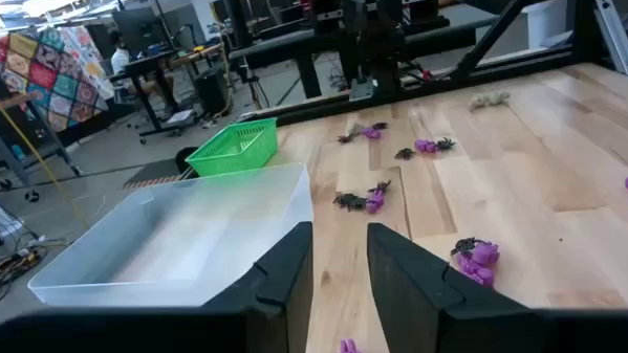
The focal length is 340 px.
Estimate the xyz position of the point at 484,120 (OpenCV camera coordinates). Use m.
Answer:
(0.262, -0.085, 0.522)

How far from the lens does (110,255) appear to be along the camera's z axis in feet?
1.354

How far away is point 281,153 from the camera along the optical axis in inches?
24.66

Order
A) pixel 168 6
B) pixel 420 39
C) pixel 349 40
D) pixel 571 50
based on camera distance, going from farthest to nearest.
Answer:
pixel 168 6, pixel 349 40, pixel 420 39, pixel 571 50

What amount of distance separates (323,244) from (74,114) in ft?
20.226

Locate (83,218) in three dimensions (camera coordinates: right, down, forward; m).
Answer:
(-1.919, 0.349, 2.777)

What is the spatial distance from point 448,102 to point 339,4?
0.265m

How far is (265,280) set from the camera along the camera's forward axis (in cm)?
6.7

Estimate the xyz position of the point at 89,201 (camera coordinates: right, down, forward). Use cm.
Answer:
(-206.5, 23.2, 307.6)

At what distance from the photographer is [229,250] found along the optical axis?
0.398 meters

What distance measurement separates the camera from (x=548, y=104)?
515 mm

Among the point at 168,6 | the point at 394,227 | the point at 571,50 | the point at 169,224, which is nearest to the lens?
the point at 394,227

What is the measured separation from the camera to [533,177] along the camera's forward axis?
0.371 metres

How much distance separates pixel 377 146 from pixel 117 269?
1.326 ft

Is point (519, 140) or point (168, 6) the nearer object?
point (519, 140)

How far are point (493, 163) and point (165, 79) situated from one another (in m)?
4.619

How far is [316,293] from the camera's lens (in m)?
0.306

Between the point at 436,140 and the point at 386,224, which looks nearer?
the point at 386,224

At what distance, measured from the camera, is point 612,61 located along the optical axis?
22.85 inches

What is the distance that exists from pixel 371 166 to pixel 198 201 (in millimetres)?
246

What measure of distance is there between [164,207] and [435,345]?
1.540ft

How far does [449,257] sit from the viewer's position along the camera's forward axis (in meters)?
0.303
